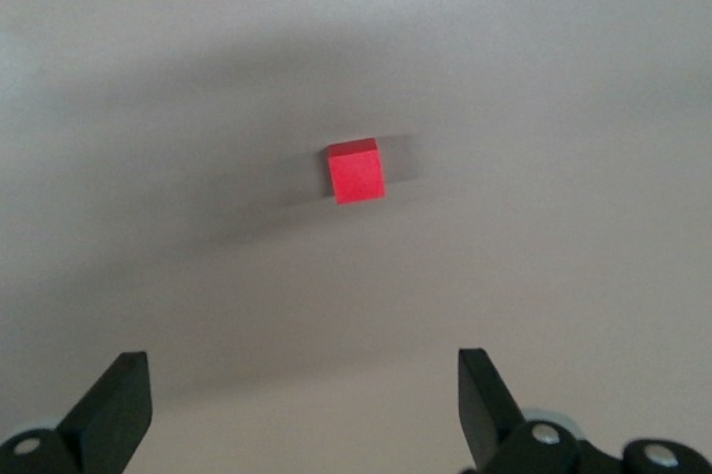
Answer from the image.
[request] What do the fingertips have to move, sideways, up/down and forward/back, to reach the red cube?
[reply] 22 millimeters to the right, then 42 millimeters up, then 204 millimeters forward.
